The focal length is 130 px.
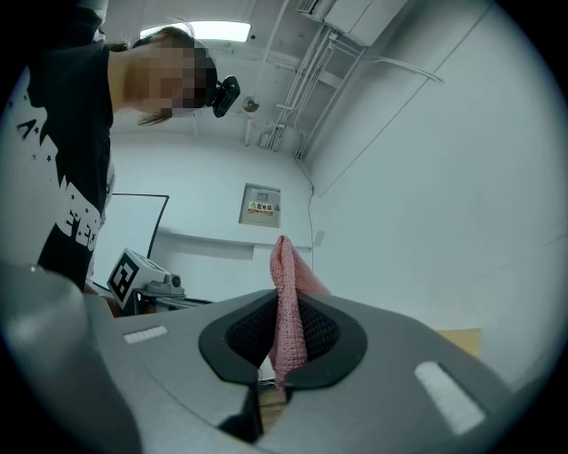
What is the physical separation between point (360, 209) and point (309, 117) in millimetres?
1520

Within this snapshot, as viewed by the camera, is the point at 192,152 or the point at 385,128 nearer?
the point at 385,128

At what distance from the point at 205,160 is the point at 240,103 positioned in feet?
3.023

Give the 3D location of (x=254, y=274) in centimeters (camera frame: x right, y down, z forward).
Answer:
(-32.1, 50.3, 128.4)

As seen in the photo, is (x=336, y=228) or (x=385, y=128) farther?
(x=336, y=228)

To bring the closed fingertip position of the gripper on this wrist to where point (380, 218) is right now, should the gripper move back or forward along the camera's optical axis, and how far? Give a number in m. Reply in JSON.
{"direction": "forward", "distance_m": 0.749}

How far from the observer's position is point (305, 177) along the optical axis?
198.9 centimetres

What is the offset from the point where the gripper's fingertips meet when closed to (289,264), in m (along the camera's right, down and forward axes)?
(0.010, -0.019, 0.004)

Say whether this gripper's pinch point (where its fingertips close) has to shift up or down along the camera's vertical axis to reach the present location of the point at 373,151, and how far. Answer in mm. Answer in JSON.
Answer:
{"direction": "up", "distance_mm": 676}

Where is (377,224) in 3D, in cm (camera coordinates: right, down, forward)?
(66.6, 0.2, 86.9)

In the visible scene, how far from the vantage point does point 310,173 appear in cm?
205.8

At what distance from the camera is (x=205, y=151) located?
1.614 m

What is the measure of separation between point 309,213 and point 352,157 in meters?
0.839

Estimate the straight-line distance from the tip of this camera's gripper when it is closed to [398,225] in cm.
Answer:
94.5

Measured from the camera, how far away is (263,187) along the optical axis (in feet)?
5.566

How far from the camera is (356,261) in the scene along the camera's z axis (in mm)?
1012

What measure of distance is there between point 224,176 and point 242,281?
126.5 cm

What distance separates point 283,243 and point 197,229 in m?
1.400

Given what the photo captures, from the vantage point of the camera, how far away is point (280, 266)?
0.111 metres

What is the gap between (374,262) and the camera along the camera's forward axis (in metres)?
0.842

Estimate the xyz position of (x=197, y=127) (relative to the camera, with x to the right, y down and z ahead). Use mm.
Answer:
(-1323, -1454, 1521)

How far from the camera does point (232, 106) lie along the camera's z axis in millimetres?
1404

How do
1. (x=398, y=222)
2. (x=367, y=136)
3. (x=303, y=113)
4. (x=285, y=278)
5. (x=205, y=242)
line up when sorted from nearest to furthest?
(x=285, y=278) → (x=398, y=222) → (x=367, y=136) → (x=205, y=242) → (x=303, y=113)

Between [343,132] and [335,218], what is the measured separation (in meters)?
1.032

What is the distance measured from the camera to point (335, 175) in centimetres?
144.1

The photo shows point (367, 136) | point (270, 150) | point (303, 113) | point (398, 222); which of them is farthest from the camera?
point (270, 150)
